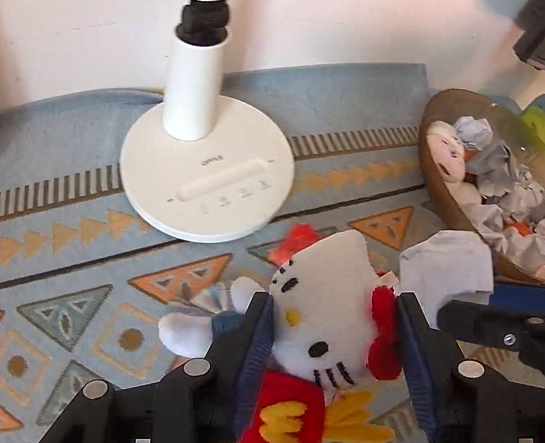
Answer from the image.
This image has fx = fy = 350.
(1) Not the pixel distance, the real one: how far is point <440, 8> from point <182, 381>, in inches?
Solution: 18.2 inches
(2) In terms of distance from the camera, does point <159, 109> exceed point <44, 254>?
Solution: yes
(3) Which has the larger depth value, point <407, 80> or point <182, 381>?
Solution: point <407, 80>
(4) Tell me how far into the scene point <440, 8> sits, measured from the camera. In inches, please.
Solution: 13.4 inches
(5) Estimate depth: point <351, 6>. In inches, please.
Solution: 12.5 inches
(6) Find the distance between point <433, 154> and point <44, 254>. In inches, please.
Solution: 14.1 inches
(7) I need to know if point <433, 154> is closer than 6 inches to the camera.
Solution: no
